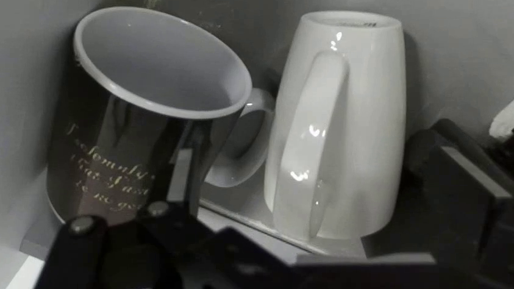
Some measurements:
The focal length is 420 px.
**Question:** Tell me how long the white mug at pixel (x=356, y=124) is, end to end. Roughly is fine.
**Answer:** 113 mm

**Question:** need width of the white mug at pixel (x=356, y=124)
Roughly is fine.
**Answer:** 64 mm

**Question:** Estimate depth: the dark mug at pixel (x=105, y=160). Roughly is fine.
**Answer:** 188 mm

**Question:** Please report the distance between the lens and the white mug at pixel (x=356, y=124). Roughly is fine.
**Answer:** 186 mm

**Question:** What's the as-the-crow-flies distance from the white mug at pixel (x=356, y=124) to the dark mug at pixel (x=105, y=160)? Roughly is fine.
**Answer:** 114 mm

